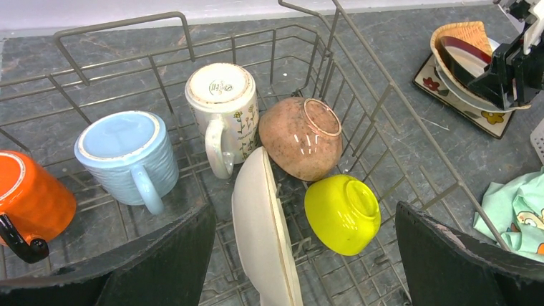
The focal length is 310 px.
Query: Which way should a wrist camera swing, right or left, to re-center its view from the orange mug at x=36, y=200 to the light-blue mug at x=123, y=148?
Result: right
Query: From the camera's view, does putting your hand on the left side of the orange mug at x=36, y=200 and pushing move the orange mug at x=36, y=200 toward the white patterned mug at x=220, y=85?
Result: yes
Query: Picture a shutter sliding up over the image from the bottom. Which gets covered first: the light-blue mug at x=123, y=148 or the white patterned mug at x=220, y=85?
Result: the light-blue mug
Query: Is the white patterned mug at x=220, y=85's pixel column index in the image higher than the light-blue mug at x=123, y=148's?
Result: yes
